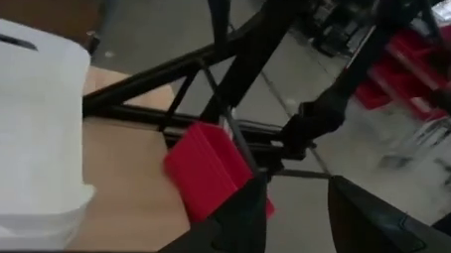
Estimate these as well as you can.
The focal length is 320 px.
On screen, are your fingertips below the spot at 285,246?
No
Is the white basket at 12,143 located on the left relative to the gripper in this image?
Yes
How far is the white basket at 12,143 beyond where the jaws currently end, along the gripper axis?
4.4 inches
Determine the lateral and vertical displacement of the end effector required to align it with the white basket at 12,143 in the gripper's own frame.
7.6 inches to the left and 1.0 inches down
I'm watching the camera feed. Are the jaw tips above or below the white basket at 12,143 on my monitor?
Below
